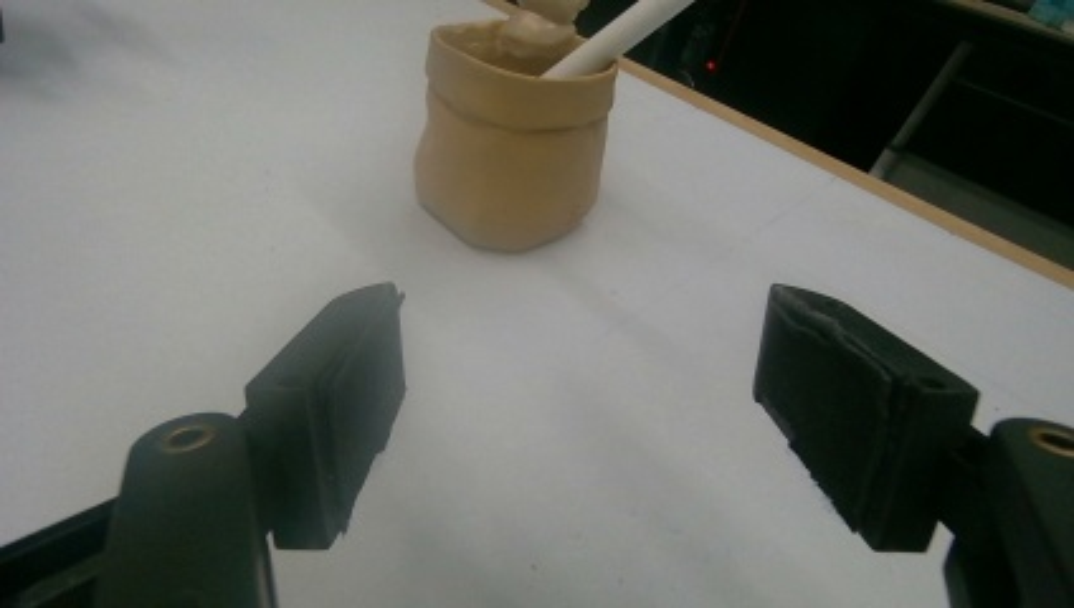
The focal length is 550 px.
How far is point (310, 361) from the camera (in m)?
0.073
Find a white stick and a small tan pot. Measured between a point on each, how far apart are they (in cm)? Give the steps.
White stick: at (614, 44), depth ≈ 21.2 cm
Small tan pot: at (507, 158), depth ≈ 21.1 cm
Difference across the image ≈ 6.1 cm
Depth difference = 21.2 − 21.1 = 0.1 cm
Total distance = √(difference across the image² + depth difference²) = √(6.1² + 0.1²) = 6.1 cm
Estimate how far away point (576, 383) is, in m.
0.194
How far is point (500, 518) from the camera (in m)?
0.151
